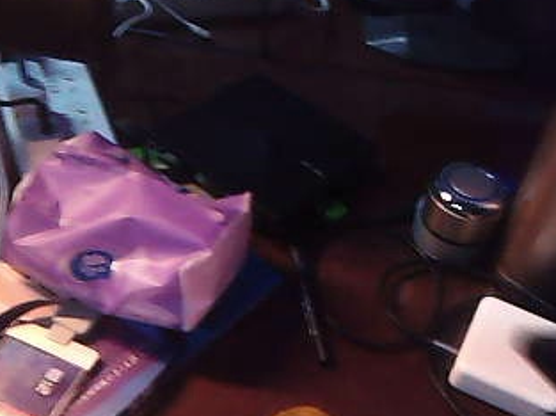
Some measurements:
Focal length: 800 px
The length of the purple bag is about fifteen centimetres.
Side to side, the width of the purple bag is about ten centimetres.
